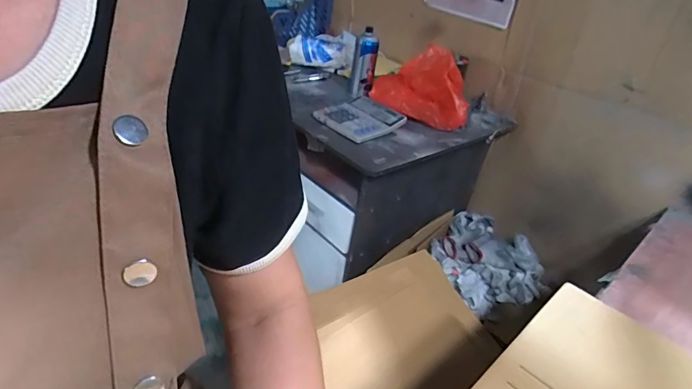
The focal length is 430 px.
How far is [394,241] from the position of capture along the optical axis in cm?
120.8

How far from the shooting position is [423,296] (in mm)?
1080

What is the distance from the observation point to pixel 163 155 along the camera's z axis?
19.7cm

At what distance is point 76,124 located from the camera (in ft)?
0.59

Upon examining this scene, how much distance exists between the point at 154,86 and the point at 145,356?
0.439 ft

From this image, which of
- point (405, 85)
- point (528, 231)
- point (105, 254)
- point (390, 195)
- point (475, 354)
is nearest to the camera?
point (105, 254)

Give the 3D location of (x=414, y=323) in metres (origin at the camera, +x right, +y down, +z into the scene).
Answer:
(0.165, 0.309, 1.022)

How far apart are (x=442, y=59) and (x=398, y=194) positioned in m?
0.39

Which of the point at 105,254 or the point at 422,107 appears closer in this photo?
the point at 105,254

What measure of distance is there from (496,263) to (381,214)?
0.44 metres

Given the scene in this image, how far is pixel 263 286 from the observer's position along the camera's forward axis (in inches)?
13.22

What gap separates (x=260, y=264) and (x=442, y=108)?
0.98m

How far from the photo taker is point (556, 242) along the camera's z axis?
4.072 feet

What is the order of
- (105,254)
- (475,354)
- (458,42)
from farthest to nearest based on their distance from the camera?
(458,42) → (475,354) → (105,254)

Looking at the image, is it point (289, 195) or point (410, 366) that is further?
point (410, 366)

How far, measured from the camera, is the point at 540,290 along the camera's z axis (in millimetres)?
1290

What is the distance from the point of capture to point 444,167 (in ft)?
4.12

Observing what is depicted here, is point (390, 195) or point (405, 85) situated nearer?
point (390, 195)

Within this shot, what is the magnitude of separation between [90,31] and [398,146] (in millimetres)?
883

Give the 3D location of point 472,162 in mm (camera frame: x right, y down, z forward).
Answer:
(397, -101, 1339)

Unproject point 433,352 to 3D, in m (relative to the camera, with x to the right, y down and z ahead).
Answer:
(0.196, 0.352, 0.949)

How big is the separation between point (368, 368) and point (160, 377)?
80.3cm

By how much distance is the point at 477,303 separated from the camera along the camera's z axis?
1.23 m
